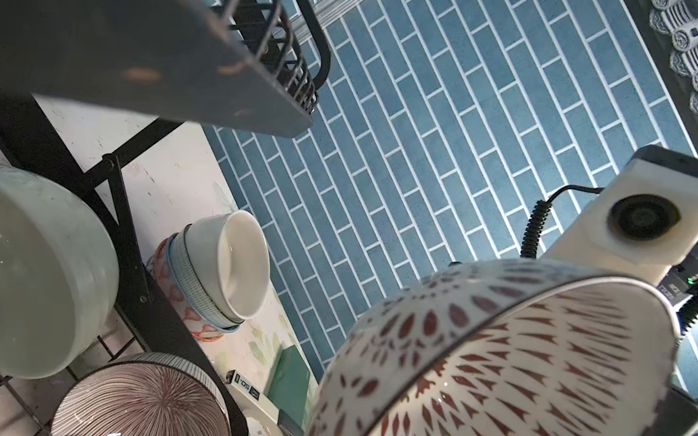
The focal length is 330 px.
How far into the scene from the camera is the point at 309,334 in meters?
0.779

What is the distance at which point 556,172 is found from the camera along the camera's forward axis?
29.27 inches

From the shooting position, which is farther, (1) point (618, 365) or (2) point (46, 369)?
(2) point (46, 369)

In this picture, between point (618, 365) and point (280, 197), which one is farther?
point (280, 197)

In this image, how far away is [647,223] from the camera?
16.2 centimetres

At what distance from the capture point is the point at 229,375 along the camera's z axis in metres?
0.370

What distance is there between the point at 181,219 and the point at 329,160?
1.285 feet

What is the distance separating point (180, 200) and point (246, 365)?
26.5 cm

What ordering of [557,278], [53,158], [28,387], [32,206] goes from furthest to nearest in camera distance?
[53,158] > [28,387] > [32,206] > [557,278]

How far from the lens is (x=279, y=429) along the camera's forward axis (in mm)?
380

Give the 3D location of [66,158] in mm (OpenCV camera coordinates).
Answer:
(-222, -44, 242)

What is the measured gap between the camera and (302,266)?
78.6 centimetres

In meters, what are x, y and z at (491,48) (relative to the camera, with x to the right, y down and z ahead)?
(0.282, -0.316, 0.772)

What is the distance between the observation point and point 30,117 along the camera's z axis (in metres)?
0.235

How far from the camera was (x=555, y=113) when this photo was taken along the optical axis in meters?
0.751

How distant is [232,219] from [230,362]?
0.679 feet

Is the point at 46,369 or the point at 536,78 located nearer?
the point at 46,369

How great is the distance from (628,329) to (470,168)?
68.8cm

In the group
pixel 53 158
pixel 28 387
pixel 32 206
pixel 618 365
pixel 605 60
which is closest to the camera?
pixel 618 365

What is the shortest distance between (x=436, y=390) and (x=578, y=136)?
765 millimetres

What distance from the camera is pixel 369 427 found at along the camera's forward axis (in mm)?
61

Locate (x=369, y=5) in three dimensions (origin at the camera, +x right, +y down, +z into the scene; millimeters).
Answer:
(36, -427, 802)

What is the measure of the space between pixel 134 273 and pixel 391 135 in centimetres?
62.4
